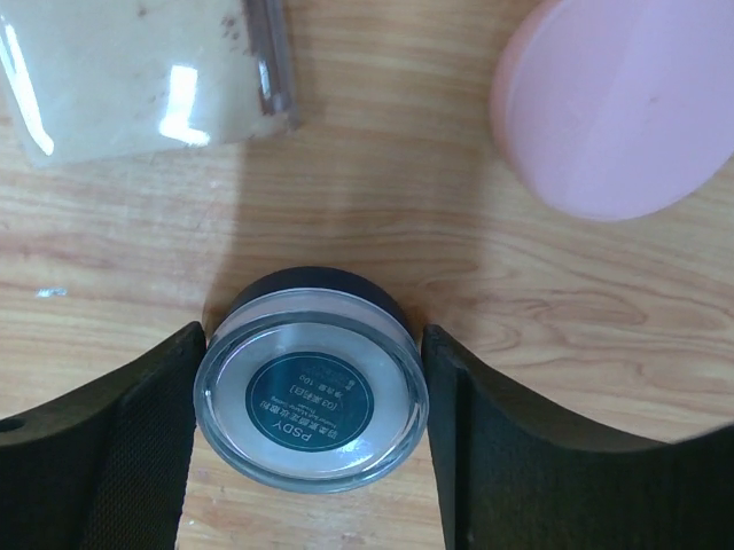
- To slide the pink disc toward the centre of the photo, which side of it should you push on, right or left?
- right
- If the pink disc were pushed toward the left edge of the photo, would it get horizontally farther from the compact?
- no
